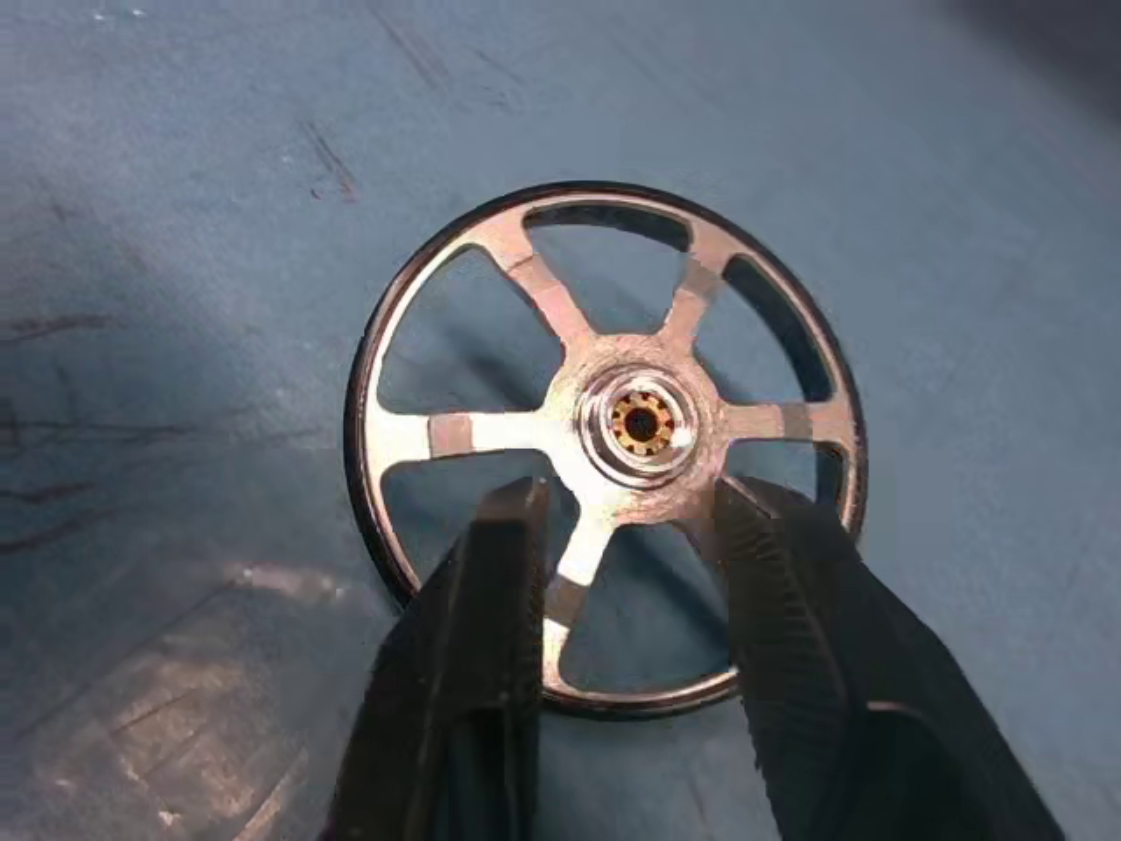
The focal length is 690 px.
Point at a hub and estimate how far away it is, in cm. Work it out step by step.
Pixel: (636, 419)
Opposite edges: (578, 428), (696, 428)
Span in pixels = 696 - 578 = 118 px
Actual span ≈ 1.8 cm
Depth = focal length * actual span / span in pixels = 690 * 1.8 / 118 = 10.5 cm
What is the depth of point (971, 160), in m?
0.253
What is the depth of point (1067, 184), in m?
0.270
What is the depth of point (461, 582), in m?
0.072
